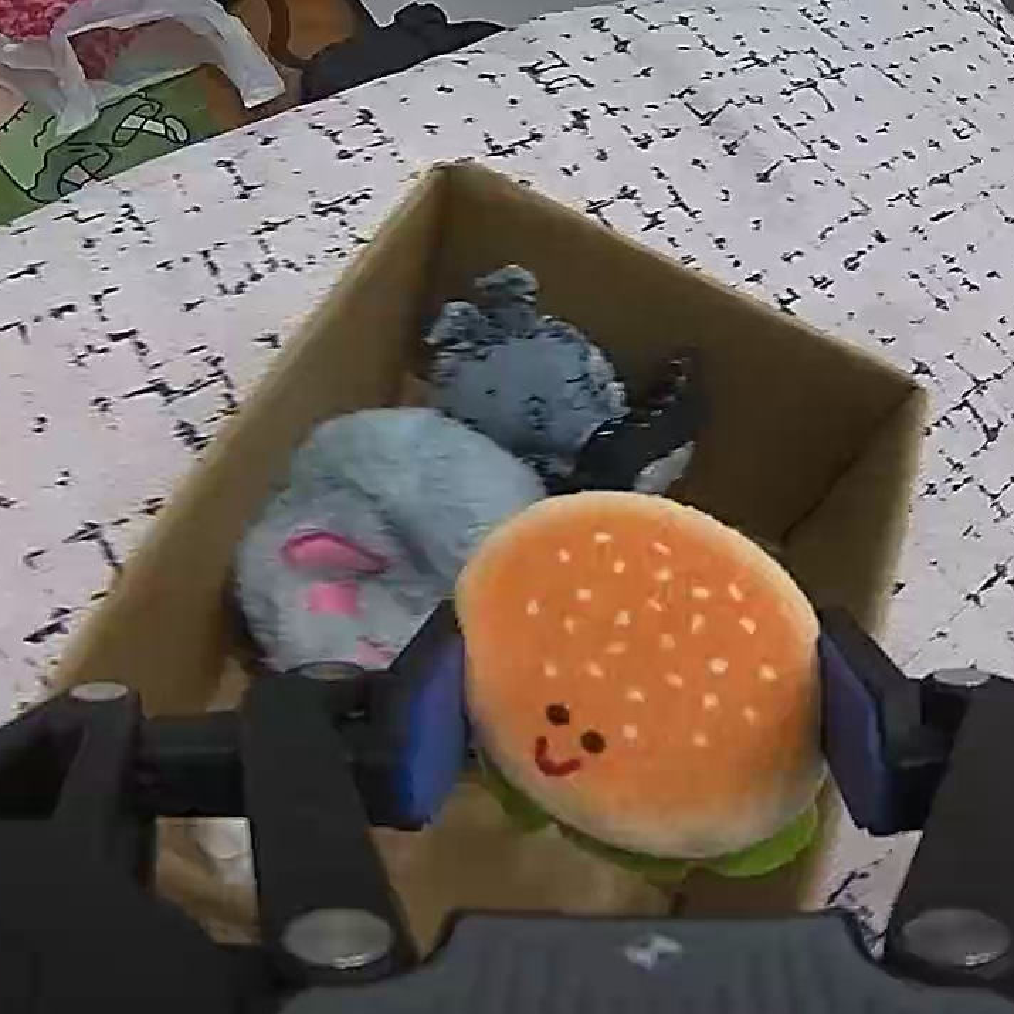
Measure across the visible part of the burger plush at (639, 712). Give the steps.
Actual span ~ 4.8 cm
Edges: (629, 494), (647, 868)
Span in the image = sqrt((647 - 629)**2 + (868 - 494)**2) = 374 px
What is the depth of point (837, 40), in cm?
57.8
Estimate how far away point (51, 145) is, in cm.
90.7
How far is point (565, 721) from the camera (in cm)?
12.1
